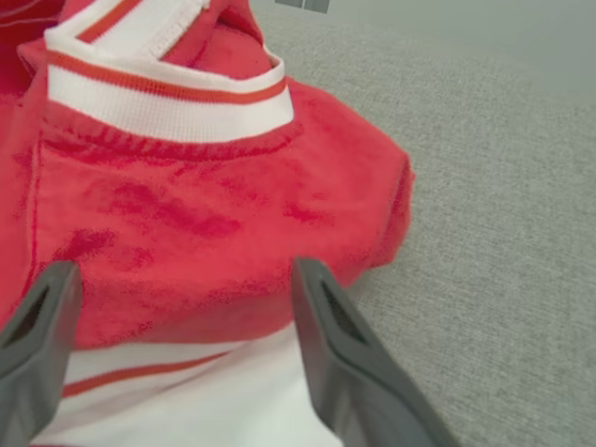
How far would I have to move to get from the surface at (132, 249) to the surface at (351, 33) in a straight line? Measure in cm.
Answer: 29.6 centimetres
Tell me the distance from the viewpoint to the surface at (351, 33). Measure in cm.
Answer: 36.9 centimetres
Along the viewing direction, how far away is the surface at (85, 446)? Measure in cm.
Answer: 11.2 centimetres
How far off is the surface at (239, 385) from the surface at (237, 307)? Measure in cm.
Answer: 2.6 centimetres
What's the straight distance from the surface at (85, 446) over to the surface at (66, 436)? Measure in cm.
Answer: 0.5 centimetres
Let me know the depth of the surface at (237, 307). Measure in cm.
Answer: 12.4 centimetres
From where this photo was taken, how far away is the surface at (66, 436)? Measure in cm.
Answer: 11.1 centimetres
